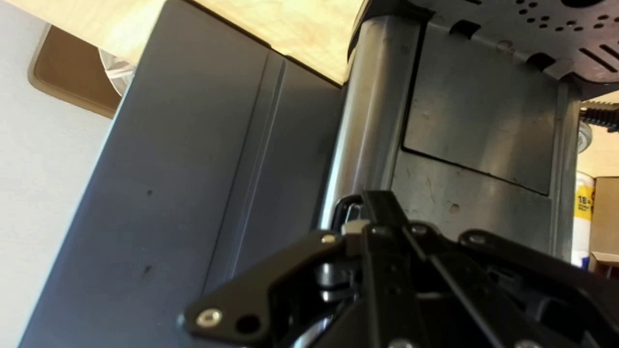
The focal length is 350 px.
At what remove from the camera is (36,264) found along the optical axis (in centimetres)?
104.1

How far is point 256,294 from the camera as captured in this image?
94 mm

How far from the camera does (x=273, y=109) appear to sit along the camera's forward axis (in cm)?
30.3

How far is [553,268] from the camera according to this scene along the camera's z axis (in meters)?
0.104

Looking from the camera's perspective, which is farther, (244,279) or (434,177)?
(434,177)

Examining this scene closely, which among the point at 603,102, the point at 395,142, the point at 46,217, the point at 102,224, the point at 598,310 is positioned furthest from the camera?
the point at 46,217

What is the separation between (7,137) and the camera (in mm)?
988

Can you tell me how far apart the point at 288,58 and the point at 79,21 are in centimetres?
21.8

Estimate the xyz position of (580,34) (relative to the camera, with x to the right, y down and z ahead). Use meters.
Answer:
(0.142, -0.074, 0.188)

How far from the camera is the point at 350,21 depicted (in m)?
0.252

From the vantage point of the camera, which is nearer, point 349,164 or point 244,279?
point 244,279

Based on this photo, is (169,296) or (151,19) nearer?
(169,296)

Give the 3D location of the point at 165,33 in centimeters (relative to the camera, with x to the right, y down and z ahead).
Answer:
(-10.6, -10.4, 25.9)

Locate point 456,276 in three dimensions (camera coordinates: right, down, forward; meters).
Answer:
(0.038, 0.027, 0.094)

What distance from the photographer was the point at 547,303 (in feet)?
0.334

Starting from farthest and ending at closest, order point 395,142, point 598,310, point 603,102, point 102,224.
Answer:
point 603,102 > point 102,224 > point 395,142 > point 598,310

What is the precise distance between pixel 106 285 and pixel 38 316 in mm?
35

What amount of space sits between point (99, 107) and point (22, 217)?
38.2cm

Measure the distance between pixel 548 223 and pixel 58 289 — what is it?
0.289m

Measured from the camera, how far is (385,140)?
0.605 ft

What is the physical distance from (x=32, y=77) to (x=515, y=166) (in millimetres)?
1150

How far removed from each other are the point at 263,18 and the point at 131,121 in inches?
4.87

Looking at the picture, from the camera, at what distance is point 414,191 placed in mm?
183
